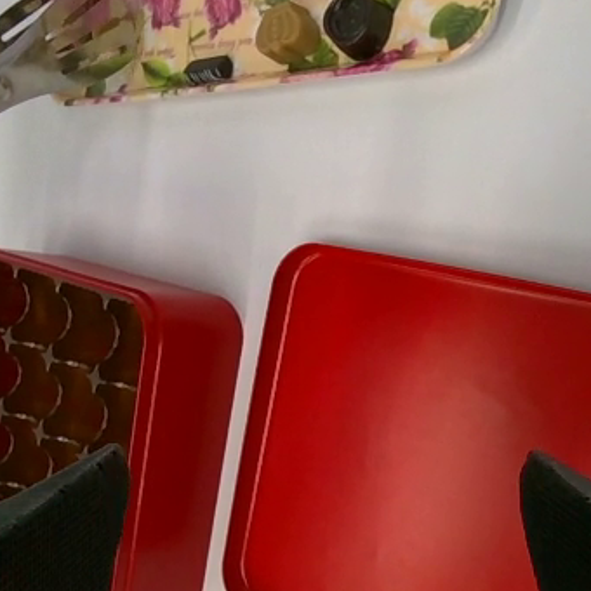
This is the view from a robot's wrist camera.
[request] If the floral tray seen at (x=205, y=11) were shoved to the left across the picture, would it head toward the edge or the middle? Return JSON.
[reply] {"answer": "the edge"}
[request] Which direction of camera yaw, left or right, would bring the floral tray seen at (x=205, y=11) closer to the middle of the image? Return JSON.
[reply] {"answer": "left"}
